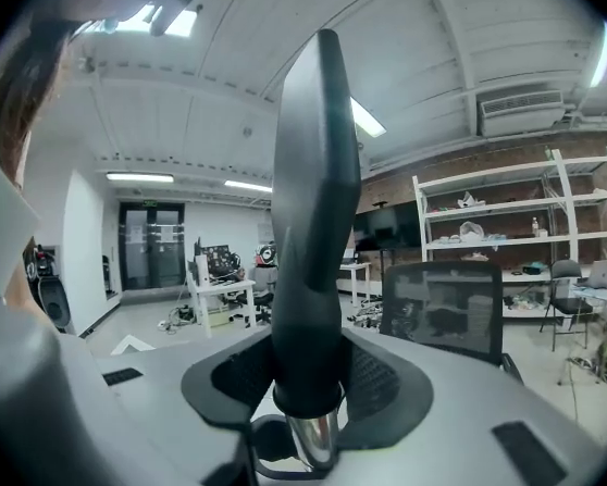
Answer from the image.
- Could you tell me how far apart the spot at pixel (177, 213) and the spot at pixel (248, 178) really are? Tell me briefly.
- Somewhere around 261 centimeters.
- Could you tell me how far apart the spot at pixel (415, 211) and the spot at pixel (410, 174) really are? Tell me briefly.
- Somewhere around 96 centimeters.
- Could you tell me how far apart the spot at pixel (412, 225) and the spot at pixel (172, 159) really are? Tell me briefly.
- Somewhere around 454 centimeters.
